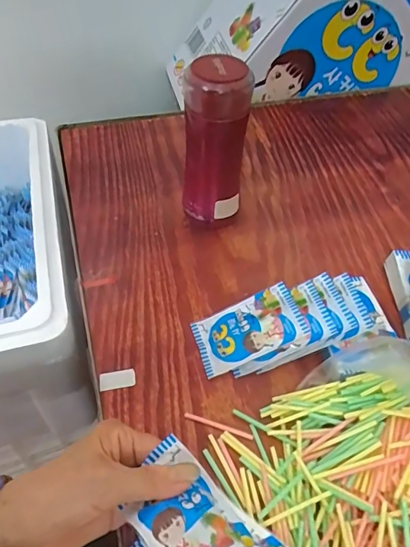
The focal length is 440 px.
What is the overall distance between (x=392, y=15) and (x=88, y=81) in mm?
525

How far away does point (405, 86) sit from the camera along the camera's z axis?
794 millimetres

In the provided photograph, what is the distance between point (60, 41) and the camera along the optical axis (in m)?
0.61

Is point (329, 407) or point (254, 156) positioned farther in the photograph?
point (254, 156)

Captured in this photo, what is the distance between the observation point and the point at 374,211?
0.57 metres

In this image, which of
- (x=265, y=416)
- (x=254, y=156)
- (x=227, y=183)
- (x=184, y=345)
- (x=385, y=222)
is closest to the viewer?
(x=265, y=416)

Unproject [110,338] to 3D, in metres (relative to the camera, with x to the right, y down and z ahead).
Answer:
(-0.094, 0.065, 0.431)

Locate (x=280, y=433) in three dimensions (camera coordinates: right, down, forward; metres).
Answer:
(0.064, 0.136, 0.369)

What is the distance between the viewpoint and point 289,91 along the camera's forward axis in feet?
2.46

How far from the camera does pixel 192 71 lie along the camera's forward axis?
410 mm

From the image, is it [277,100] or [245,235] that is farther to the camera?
[277,100]

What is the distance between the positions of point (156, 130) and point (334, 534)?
1.862ft

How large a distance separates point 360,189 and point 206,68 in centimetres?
29.5

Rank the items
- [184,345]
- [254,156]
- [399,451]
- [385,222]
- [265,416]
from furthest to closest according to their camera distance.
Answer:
[254,156]
[385,222]
[184,345]
[265,416]
[399,451]

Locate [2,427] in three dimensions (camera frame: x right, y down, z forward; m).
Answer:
(-0.236, 0.180, 0.508)

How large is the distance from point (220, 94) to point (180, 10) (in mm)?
418

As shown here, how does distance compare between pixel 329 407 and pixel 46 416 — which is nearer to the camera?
pixel 329 407

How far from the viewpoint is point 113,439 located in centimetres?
29.5

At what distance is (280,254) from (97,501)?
0.34 metres

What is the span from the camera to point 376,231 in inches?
21.47

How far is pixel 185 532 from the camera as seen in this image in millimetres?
252

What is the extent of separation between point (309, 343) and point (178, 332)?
130 millimetres

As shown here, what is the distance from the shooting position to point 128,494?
0.891 feet
